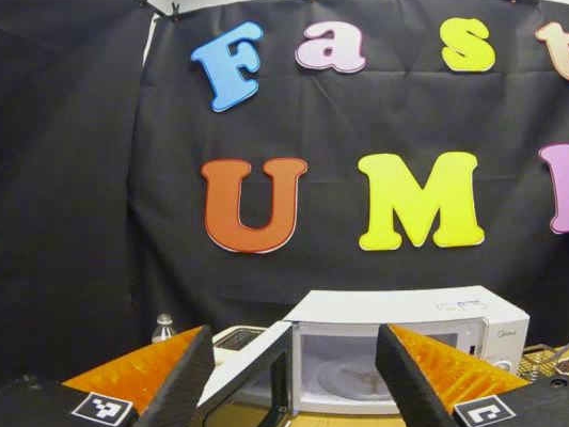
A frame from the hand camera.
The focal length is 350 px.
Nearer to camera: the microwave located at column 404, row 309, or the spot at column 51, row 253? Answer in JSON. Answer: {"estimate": "microwave located at column 404, row 309"}
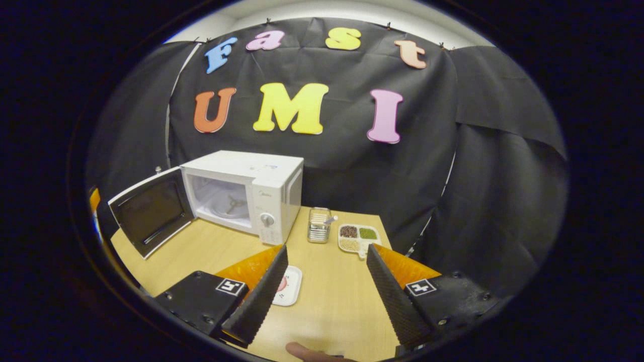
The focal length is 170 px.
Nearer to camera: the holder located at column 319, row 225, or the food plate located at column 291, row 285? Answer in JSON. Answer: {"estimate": "food plate"}
